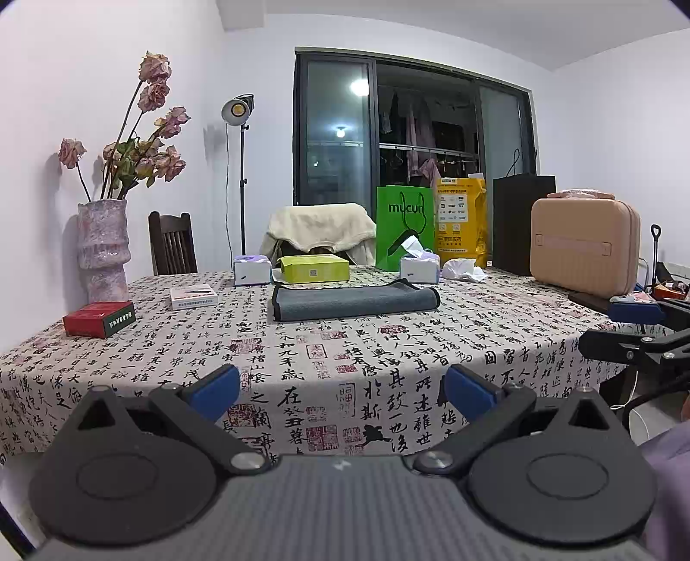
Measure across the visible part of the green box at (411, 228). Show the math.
Actual size: about 18.8 cm
Opposite edges: (376, 228), (434, 229)
Size in pixels = sqrt((434 - 376)^2 + (229 - 228)^2) = 58 px
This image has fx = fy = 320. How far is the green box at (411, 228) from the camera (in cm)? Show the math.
Distance from the camera = focal length * actual size / size in pixels = 320 * 18.8 / 58 = 103.7 cm
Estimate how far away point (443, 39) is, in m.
2.22
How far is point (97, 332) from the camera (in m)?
0.40
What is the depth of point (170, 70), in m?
0.50
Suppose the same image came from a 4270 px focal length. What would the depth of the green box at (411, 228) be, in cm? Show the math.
Distance from the camera = focal length * actual size / size in pixels = 4270 * 18.8 / 58 = 1384.1 cm
